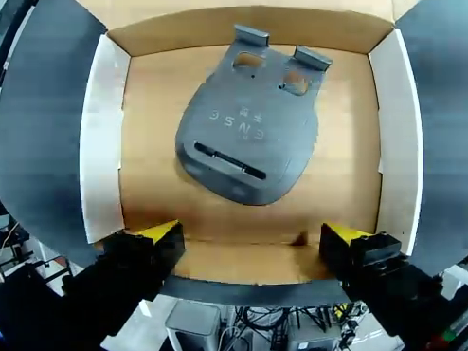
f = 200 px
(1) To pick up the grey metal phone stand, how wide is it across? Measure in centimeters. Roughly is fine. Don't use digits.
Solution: seven centimetres
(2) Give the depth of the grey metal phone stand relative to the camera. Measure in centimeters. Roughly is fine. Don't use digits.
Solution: ten centimetres
